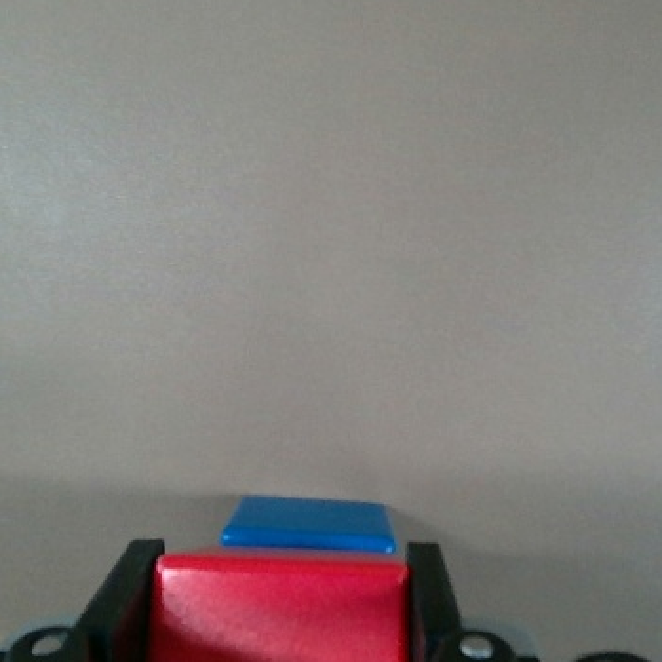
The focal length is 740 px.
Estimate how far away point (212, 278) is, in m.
0.257
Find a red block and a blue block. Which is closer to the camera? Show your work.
Red block: at (280, 645), depth ≈ 14.3 cm
Blue block: at (263, 522), depth ≈ 21.8 cm
Comparison: 14.3 < 21.8
Closer: red block
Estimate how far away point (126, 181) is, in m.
0.258
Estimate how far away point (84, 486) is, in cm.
25.4
